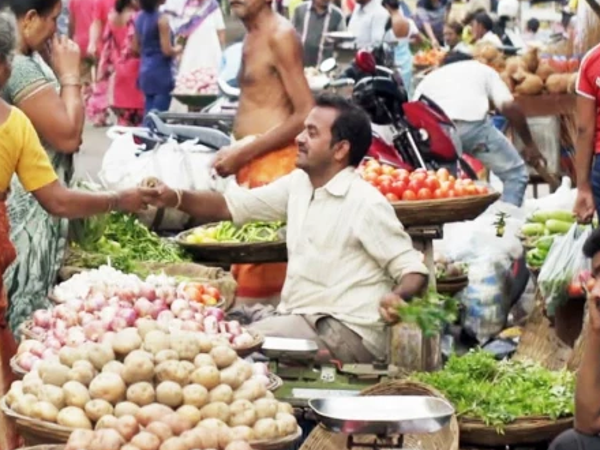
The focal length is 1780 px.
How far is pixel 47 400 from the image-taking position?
205 inches

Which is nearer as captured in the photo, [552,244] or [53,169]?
[53,169]

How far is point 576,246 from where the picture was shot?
814cm

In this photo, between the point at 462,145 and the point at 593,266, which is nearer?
the point at 593,266

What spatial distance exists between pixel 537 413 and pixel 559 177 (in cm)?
812

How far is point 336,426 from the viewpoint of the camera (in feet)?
17.2

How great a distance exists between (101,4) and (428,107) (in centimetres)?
1135

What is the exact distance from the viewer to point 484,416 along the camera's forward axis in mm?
6041

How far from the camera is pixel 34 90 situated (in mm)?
7084

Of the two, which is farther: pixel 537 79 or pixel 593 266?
pixel 537 79

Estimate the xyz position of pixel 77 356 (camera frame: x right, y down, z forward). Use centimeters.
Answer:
(-67, 39, 536)

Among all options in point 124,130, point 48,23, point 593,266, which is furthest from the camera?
point 124,130

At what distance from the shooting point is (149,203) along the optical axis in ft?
23.3

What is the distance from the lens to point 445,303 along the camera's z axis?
6624 mm

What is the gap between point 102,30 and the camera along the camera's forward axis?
21.6m

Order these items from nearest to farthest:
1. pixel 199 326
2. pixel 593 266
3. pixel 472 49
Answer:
pixel 593 266 → pixel 199 326 → pixel 472 49

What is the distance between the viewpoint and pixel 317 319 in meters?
6.93

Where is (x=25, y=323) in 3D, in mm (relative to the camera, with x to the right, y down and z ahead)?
(-1023, 368, 6670)

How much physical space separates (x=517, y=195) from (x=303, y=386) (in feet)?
22.1

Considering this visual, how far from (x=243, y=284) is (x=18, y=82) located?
200cm

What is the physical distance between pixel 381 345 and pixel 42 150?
1.52 metres

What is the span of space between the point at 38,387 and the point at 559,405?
1.87 m

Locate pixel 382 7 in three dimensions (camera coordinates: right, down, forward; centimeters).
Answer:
(84, -222, 1818)
